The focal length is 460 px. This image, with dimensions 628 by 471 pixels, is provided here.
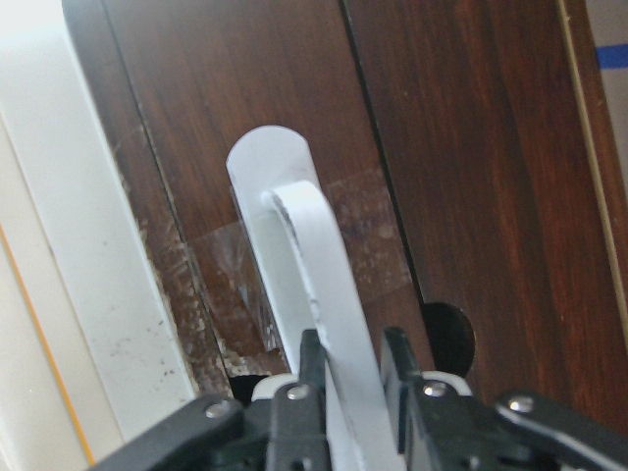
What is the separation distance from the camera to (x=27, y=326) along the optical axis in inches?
6.11

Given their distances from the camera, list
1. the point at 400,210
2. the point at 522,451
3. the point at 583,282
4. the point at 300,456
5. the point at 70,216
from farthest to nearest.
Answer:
the point at 583,282 → the point at 400,210 → the point at 70,216 → the point at 522,451 → the point at 300,456

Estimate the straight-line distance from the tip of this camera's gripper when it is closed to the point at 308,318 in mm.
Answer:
19

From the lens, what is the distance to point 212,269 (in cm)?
16.6

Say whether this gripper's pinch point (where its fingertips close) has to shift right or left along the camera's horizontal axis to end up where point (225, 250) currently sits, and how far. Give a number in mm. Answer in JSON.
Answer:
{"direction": "left", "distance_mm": 47}

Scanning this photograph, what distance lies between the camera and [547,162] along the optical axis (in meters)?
0.200

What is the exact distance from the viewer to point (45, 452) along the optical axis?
0.519 feet

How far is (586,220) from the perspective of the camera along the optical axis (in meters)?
0.205

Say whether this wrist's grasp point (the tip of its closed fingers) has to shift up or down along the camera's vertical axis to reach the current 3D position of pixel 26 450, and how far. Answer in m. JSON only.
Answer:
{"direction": "down", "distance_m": 0.036}

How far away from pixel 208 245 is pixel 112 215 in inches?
1.35

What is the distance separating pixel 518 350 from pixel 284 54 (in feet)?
0.522

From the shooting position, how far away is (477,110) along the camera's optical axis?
191mm

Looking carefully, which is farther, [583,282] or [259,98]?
[583,282]

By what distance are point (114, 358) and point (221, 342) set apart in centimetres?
3.7

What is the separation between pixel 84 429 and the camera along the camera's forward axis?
0.529 ft

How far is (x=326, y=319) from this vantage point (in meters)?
0.138

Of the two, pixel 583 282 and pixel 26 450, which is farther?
pixel 583 282

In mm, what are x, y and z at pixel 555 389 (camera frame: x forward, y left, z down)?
(209, -106, 71)

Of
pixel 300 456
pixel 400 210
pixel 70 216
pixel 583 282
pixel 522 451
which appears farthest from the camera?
pixel 583 282

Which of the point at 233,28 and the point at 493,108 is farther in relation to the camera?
the point at 493,108

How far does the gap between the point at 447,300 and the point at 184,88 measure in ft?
0.435

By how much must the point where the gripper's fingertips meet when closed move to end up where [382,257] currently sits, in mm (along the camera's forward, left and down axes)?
(25, -13, -29)

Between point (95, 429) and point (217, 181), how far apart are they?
0.098 m

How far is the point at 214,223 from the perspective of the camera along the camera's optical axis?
166mm

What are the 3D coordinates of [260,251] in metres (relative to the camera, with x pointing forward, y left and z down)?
(0.164, 0.022, 0.006)

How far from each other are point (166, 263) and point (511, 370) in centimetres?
15.3

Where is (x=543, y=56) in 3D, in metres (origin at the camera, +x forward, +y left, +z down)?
(0.196, -0.094, -0.076)
